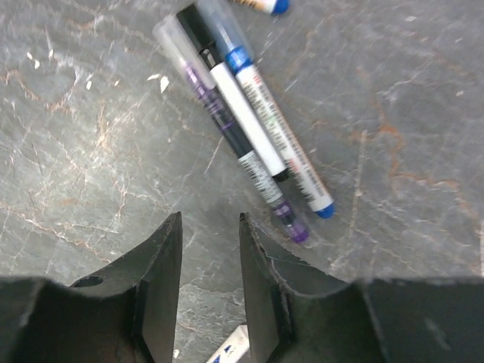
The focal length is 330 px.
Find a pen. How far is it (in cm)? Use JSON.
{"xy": [170, 35], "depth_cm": 17.6}
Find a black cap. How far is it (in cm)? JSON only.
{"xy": [188, 17], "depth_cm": 17.0}
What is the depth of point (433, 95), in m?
0.183
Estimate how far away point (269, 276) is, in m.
0.078
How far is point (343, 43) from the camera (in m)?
0.181
